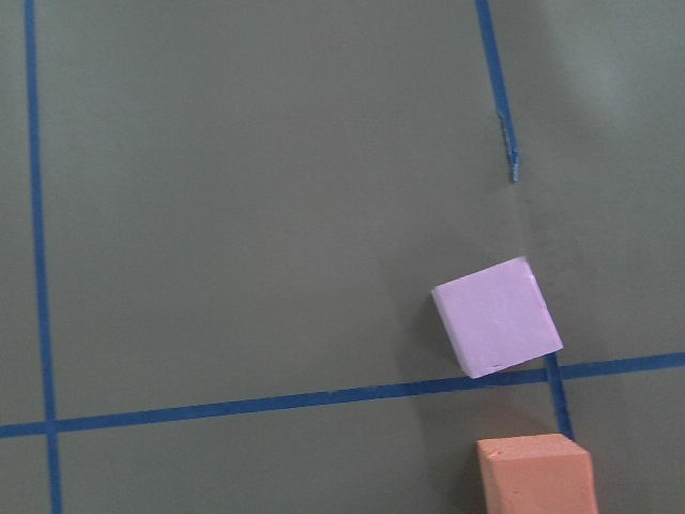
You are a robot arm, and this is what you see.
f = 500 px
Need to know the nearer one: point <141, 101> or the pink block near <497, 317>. the pink block near <497, 317>
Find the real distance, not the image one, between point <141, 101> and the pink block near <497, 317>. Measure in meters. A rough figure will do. 0.35 m
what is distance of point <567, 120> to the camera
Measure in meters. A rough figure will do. 0.38 m
